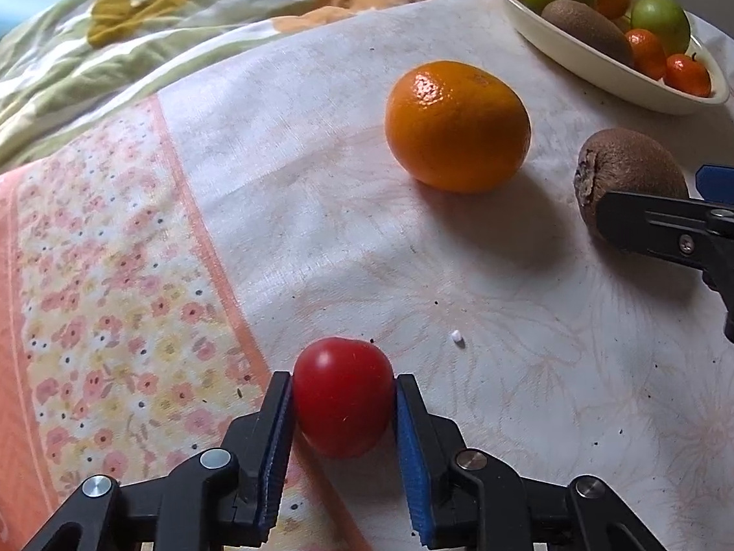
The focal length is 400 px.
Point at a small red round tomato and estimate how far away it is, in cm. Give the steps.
Location: (344, 385)
Edges: (294, 397), (394, 397)
Size in pixels = 394 - 294 = 100 px
Physical size ≈ 2.7 cm
Depth = focal length * physical size / size in pixels = 400 * 2.7 / 100 = 10.8 cm
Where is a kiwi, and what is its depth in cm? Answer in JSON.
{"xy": [571, 16], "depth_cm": 15.9}
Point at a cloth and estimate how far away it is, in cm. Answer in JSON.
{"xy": [88, 58], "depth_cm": 53.8}
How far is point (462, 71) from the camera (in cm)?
12.9
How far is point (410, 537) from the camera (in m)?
0.106
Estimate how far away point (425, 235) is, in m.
0.151
